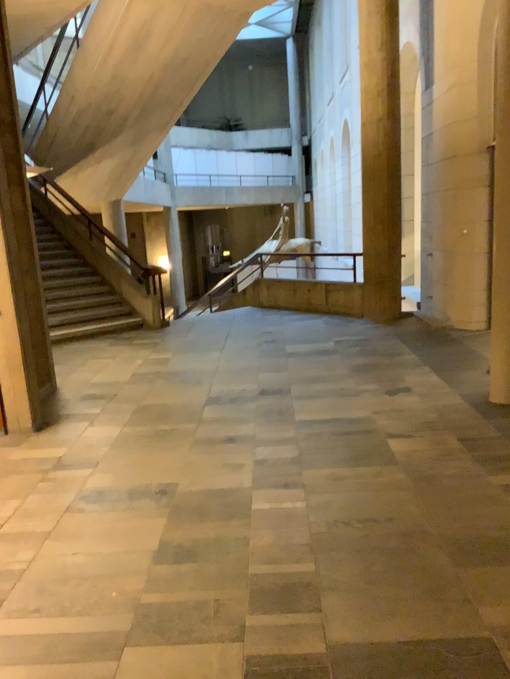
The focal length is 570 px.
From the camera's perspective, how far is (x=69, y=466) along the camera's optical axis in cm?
370

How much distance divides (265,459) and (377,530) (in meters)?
1.04

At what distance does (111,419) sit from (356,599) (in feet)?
8.96

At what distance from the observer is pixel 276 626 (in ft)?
7.11

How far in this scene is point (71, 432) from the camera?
4.29 meters

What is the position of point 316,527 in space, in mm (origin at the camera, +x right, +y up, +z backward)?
(310, -976, -2822)

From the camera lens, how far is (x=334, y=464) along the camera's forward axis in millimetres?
3508

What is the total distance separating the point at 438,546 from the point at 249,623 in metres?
0.97

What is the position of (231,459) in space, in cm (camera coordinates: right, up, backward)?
(-15, -82, -368)

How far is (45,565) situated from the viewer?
2.65 meters

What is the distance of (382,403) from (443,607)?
2.35 m

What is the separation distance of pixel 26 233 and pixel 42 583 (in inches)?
109

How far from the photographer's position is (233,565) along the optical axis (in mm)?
2555

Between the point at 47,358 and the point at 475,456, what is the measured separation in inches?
131

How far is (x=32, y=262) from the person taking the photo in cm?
445

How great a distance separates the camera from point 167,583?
8.05 feet

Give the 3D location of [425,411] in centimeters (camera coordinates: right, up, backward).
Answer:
(129, -60, -428)

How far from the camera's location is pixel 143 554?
8.80 feet
